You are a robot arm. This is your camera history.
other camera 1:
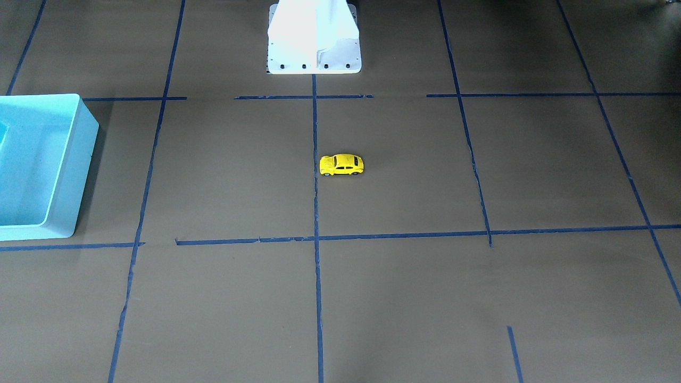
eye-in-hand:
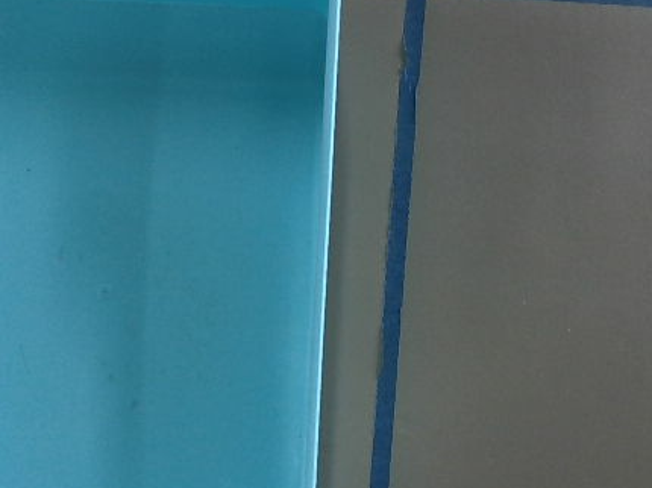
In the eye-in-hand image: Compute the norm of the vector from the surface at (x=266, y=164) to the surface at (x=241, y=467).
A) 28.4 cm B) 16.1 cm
B
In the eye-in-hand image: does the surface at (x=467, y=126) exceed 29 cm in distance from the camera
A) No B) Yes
B
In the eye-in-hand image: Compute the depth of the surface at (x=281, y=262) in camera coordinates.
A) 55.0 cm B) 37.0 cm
B
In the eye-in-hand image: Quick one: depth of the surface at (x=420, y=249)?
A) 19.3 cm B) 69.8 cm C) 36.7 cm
C
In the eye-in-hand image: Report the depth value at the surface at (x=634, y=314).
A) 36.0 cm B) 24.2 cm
A
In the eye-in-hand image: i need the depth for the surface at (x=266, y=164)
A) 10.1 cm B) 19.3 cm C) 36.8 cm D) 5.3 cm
C
